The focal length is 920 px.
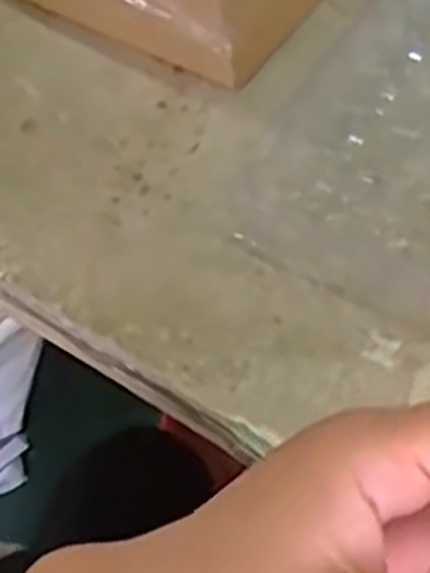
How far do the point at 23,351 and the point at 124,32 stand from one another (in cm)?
48.3

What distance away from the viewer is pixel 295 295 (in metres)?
0.432

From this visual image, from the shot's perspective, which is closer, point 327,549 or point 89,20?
point 327,549

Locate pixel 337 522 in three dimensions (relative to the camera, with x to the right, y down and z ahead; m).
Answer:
(0.030, 0.057, 0.222)

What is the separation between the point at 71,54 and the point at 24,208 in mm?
108

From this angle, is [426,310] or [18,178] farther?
[18,178]

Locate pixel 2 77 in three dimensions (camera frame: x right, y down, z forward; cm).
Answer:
(-11.9, -11.7, 52.7)

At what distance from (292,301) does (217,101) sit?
13.8 centimetres

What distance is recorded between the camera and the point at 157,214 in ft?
1.540

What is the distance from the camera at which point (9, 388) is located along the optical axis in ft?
3.229

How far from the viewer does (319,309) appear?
1.405 feet

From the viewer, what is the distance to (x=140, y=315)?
1.447 feet

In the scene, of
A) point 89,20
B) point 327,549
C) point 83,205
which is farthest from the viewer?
point 89,20

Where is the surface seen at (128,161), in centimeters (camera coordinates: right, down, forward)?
(-4.5, -6.5, 48.6)

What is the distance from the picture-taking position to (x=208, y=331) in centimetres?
43.0

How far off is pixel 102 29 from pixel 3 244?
5.56 inches

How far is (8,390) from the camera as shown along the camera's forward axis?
98.4 centimetres

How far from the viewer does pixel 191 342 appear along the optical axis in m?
0.429

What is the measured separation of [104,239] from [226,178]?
0.069 metres

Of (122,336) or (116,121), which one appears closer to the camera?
(122,336)

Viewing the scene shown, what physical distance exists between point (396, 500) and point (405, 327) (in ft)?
0.660

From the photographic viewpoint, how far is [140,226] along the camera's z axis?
1.531 feet

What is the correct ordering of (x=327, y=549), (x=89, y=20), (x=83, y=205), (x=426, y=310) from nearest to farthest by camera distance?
(x=327, y=549) < (x=426, y=310) < (x=83, y=205) < (x=89, y=20)
